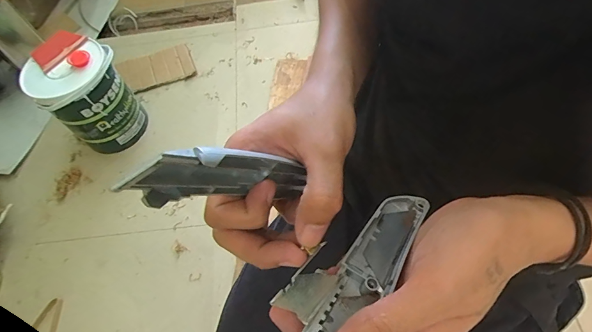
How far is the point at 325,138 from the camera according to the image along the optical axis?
188mm

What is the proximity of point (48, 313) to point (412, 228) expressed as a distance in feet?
2.58

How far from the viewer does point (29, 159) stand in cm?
87.9

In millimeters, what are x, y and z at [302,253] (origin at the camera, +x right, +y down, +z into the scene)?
(3, 46, 187)

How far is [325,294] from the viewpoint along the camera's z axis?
18.6 centimetres

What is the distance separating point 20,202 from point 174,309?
49.0cm

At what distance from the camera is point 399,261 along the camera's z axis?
0.21 meters

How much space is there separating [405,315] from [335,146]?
0.09 metres

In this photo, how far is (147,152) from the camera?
2.880 ft

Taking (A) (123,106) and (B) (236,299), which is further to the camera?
(A) (123,106)

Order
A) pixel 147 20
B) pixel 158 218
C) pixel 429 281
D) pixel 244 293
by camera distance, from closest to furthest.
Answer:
pixel 429 281, pixel 244 293, pixel 158 218, pixel 147 20

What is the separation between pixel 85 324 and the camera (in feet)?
2.29

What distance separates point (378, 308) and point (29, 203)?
96.9cm

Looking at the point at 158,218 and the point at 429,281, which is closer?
the point at 429,281

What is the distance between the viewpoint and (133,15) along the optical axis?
1.10m

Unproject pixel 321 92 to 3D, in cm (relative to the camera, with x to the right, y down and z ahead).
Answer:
(1.6, -4.4, 21.7)

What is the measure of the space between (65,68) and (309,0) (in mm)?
675

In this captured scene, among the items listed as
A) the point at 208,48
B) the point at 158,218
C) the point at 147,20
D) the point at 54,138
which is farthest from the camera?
the point at 147,20

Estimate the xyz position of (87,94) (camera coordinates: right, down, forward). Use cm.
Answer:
(-41.0, -14.0, 70.7)

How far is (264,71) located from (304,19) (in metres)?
0.22

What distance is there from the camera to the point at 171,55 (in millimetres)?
975

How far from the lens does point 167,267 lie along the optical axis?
0.73 m

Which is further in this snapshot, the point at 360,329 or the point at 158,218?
the point at 158,218
